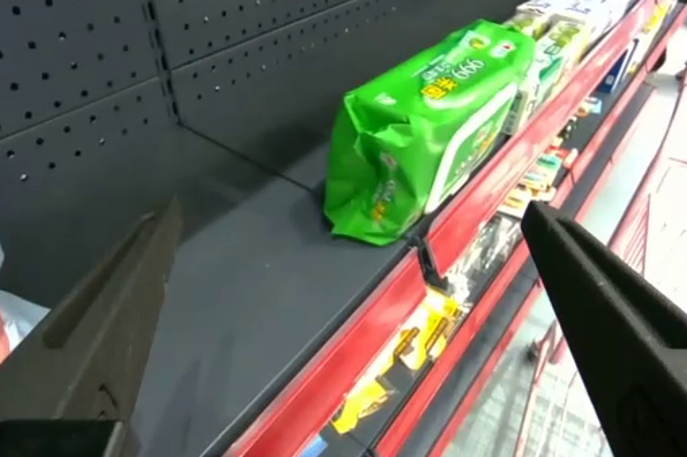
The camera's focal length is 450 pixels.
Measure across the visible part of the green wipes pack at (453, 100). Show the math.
Physical size ~ 21.3 cm
Edge pixels: (326, 203), (531, 38)
Apparent size = sqrt((531 - 326)**2 + (203 - 38)**2) = 263 px
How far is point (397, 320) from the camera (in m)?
0.328
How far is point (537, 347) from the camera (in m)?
1.210
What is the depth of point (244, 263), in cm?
33.0
